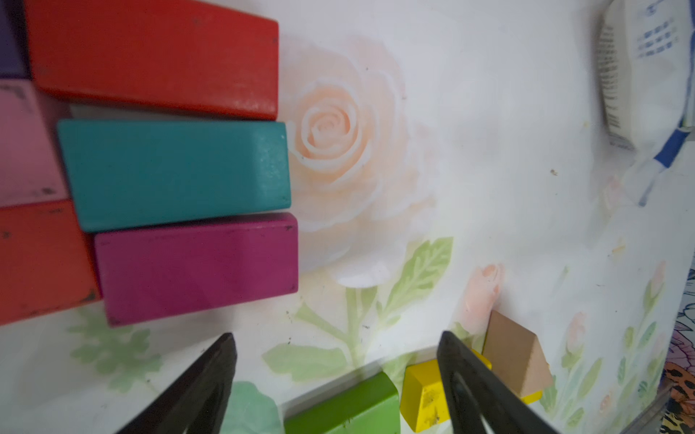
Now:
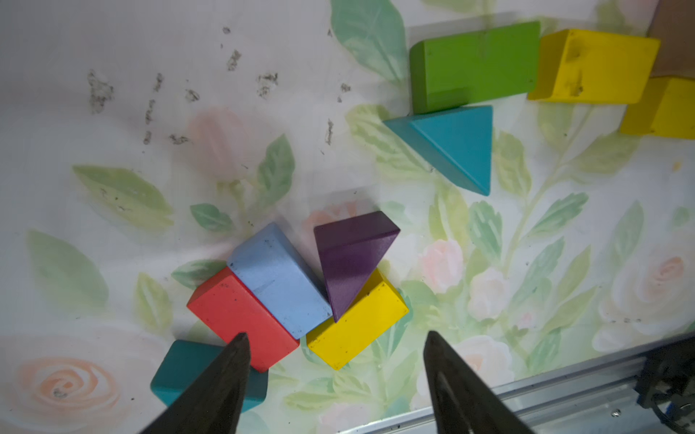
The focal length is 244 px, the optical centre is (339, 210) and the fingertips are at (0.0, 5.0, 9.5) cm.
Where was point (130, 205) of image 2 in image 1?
out of view
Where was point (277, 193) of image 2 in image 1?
out of view
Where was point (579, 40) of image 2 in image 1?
[430, 392]
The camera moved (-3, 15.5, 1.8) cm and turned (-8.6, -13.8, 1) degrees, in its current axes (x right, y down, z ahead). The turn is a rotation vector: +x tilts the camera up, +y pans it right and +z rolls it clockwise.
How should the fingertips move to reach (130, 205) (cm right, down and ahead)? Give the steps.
In image 1: out of view, so can't triangulate
Depth by eye ≈ 12.0 cm
Right of the camera = (x - centre x) × depth / focal length = (130 - 339) × 12.0 / 244 = -10.3 cm
Down from the camera = (y - centre y) × depth / focal length = (205 - 210) × 12.0 / 244 = -0.2 cm
Offset = (right, down, depth) - fingertips = (-10.3, -0.2, 12.0) - (0.0, 5.0, 9.5) = (-10.3, -5.2, 2.5) cm
Between the fingers? no
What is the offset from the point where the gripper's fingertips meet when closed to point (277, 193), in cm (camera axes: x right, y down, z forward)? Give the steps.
In image 1: out of view, so can't triangulate
Depth by eye ≈ 13.1 cm
Right of the camera = (x - centre x) × depth / focal length = (277 - 339) × 13.1 / 244 = -3.3 cm
Down from the camera = (y - centre y) × depth / focal length = (193 - 210) × 13.1 / 244 = -0.9 cm
Offset = (right, down, depth) - fingertips = (-3.3, -0.9, 13.1) - (0.0, 5.0, 9.5) = (-3.3, -5.9, 3.6) cm
Between the fingers? no
